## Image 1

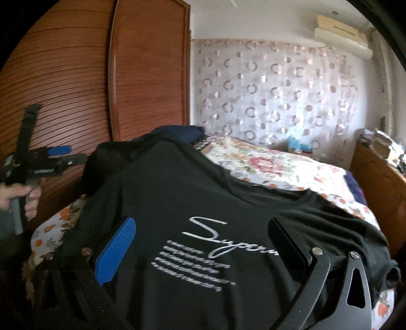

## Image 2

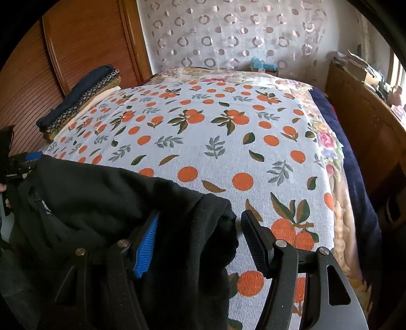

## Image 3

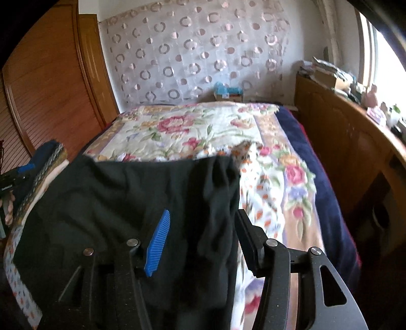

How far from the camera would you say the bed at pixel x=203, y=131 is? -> 92 cm.
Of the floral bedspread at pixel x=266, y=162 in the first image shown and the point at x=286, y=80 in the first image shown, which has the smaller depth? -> The floral bedspread at pixel x=266, y=162 in the first image shown.
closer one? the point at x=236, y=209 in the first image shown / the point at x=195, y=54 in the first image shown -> The point at x=236, y=209 in the first image shown.
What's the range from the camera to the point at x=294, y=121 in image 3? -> 93 cm.
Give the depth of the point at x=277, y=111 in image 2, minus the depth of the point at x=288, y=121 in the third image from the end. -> -143 cm.
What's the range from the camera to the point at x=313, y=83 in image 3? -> 109 cm.
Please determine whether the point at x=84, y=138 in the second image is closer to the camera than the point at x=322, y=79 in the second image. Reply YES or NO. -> YES.
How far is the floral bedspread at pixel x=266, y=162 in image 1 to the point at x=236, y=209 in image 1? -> 93 cm.
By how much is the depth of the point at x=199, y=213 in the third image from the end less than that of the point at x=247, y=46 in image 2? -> 104 cm.
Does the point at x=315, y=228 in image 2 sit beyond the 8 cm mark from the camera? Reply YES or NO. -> YES.
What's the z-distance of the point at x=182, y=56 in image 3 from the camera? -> 143 cm.
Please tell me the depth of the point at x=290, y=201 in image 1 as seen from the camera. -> 30 cm.
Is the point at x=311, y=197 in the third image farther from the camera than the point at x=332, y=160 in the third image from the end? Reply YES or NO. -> NO.
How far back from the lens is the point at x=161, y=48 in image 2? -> 156 cm.
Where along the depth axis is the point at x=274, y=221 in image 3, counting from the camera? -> 38 cm.
